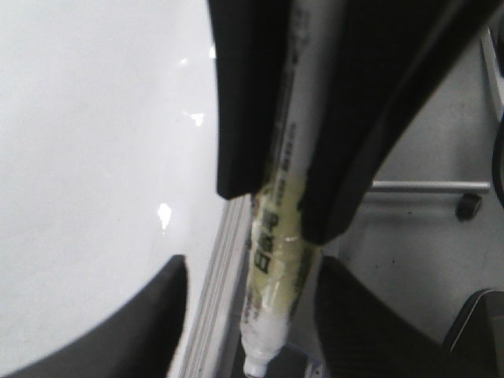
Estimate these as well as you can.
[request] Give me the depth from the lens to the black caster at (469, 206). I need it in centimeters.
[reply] 99 centimeters
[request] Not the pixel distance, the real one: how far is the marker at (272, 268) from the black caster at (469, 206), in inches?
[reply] 41 inches
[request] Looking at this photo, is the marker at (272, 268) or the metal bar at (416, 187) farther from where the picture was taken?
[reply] The metal bar
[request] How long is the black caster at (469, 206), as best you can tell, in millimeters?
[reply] 78 millimeters
